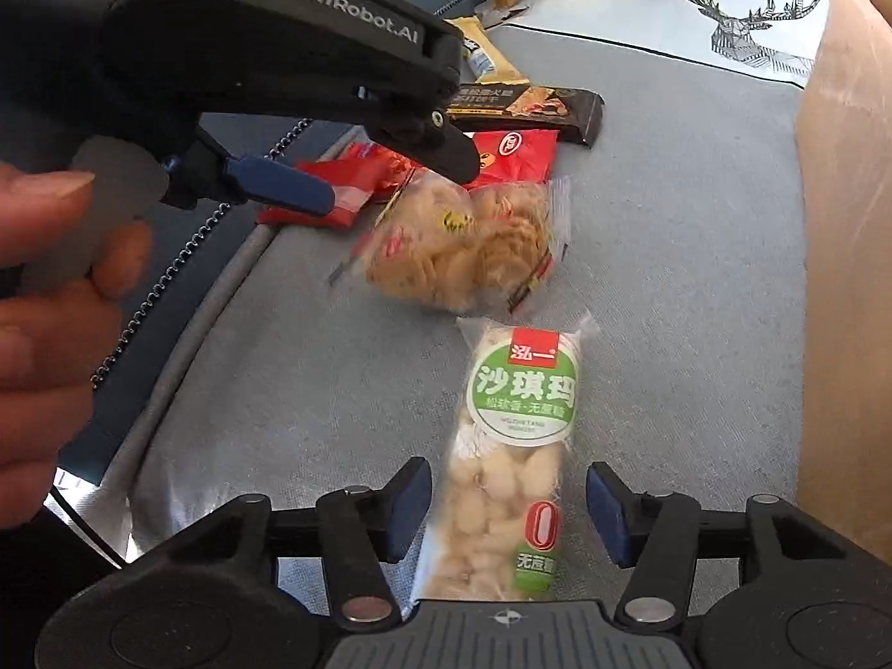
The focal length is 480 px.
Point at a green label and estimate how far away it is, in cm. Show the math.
Position in the image: (526, 407)
Edge pixels: (468, 390), (575, 399)
Apparent size = √((575 - 468)² + (399 - 390)²) = 107 px
Physical size ≈ 3.3 cm
Distance from the camera = focal length × physical size / apparent size = 480 × 3.3 / 107 = 14.8 cm
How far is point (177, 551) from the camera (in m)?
0.06
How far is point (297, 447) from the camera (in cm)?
19.1
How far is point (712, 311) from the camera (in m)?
0.20
